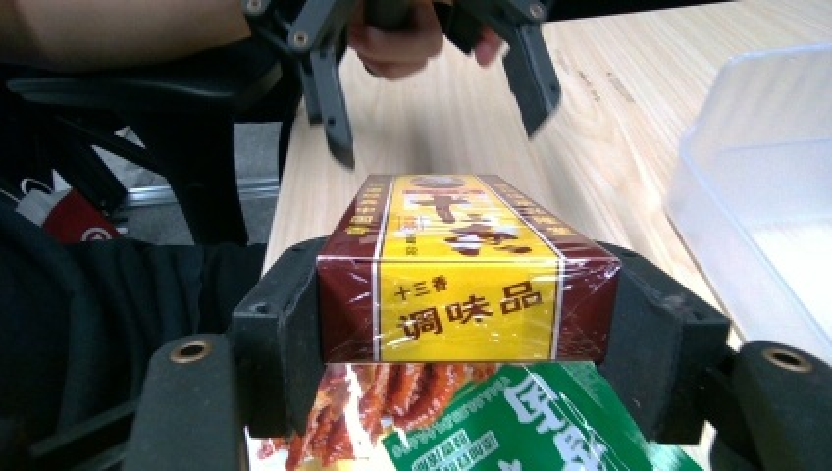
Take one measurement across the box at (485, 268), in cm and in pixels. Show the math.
Actual size ≈ 5.2 cm
Endpoints: (318, 268), (619, 268)
Size in the image = 619 - 318 = 301 px
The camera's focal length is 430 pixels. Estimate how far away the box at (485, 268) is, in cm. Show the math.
Distance from the camera = focal length × actual size / size in the image = 430 × 5.2 / 301 = 7.4 cm
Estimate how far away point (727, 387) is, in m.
0.064
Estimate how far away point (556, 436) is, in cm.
18.1
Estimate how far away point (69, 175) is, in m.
1.114
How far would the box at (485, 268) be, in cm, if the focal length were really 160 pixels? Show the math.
Distance from the camera = focal length × actual size / size in the image = 160 × 5.2 / 301 = 2.8 cm
